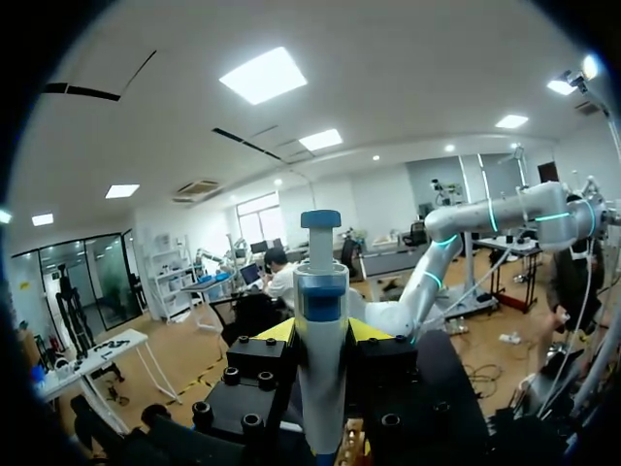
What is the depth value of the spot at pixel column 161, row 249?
Approx. 3.68 meters.
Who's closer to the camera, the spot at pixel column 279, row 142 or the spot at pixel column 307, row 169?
The spot at pixel column 279, row 142.
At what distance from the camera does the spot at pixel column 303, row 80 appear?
Approx. 1.40 meters.
